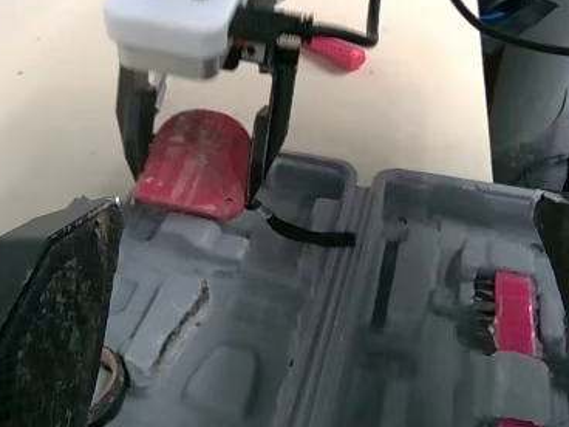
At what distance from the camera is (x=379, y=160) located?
1.221ft

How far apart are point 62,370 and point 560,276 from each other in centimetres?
7.5

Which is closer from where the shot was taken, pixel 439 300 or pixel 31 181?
pixel 439 300

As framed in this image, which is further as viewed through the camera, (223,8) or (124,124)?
(124,124)

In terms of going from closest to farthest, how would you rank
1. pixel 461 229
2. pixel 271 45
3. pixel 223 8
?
pixel 223 8, pixel 271 45, pixel 461 229

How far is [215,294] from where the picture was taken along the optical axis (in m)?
0.282

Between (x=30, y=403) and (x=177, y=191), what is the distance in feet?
0.824

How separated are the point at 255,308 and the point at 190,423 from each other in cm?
5.9

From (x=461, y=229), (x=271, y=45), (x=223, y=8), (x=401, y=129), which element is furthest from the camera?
(x=401, y=129)

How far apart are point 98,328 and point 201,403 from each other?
0.541ft

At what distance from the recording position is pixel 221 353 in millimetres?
260

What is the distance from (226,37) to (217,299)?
121mm

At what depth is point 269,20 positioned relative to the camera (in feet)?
0.840

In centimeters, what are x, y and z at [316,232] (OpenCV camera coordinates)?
(1.6, 0.9, 30.1)

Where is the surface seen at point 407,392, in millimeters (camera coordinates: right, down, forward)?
(50, 72, 256)

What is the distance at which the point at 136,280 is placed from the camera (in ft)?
0.939

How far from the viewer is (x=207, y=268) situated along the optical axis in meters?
0.293

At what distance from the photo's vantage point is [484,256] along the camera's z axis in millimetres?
306

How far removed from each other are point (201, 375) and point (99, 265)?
173 millimetres

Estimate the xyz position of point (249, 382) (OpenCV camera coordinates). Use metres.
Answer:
(-0.014, 0.067, 0.252)

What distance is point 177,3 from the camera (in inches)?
8.42

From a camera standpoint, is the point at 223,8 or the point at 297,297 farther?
the point at 297,297

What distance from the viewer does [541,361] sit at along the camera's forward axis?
0.834 feet
